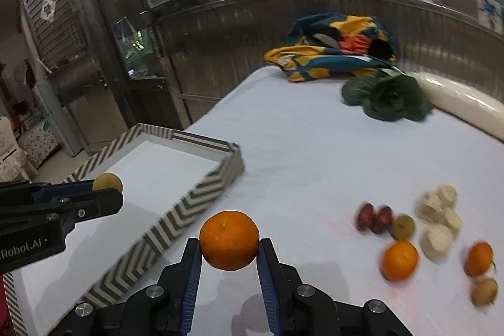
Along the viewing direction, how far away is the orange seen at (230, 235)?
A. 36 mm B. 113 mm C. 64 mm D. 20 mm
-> B
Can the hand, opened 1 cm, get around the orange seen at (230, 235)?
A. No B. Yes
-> A
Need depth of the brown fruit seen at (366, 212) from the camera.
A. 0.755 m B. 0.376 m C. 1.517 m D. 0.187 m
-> D
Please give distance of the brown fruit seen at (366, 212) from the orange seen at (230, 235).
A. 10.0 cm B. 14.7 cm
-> B
